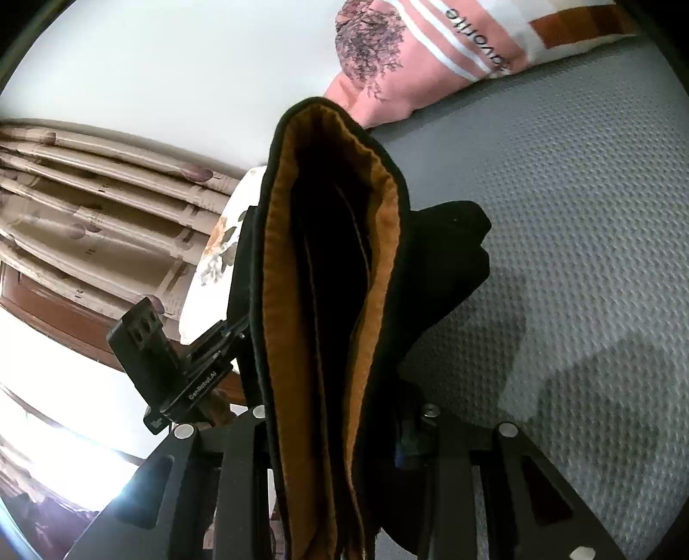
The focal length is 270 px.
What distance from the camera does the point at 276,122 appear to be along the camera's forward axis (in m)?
0.60

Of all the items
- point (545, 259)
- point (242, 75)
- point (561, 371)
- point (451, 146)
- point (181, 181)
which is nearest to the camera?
point (561, 371)

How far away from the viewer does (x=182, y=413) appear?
18.2 centimetres

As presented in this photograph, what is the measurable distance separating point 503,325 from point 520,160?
4.59 inches

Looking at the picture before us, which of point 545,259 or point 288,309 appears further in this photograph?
point 545,259

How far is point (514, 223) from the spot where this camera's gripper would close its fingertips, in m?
0.13

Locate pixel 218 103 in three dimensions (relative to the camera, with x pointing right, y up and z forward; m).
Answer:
(-0.336, 0.513, 0.527)

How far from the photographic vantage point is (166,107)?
1.744 ft

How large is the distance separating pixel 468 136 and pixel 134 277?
44.42 inches

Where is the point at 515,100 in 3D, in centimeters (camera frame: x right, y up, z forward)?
(14.6, 16.1, 14.2)

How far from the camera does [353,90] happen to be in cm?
31.8

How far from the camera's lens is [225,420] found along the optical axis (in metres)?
0.25

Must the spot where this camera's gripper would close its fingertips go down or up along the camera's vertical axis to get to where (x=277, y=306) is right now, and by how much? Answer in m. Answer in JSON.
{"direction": "up", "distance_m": 0.033}

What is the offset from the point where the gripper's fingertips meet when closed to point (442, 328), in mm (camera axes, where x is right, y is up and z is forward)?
(67, 12, 40)

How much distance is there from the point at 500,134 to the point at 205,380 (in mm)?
314

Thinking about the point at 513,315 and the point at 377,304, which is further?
the point at 513,315

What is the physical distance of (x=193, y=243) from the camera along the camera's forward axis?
896mm

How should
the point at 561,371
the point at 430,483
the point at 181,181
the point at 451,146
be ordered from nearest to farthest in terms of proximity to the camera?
the point at 430,483
the point at 561,371
the point at 451,146
the point at 181,181

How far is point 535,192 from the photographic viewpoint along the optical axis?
12.6 cm

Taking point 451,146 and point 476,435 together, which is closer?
point 476,435

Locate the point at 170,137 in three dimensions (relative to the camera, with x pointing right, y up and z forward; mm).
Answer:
(-657, 593, 726)

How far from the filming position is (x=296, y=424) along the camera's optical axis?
0.06 m

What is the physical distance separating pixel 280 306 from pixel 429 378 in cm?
13.7

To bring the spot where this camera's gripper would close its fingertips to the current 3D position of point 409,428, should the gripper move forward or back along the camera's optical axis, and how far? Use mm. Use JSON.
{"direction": "back", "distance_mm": 56}

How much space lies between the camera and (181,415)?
7.21 inches

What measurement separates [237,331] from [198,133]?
2.768 feet

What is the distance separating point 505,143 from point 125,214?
3.781ft
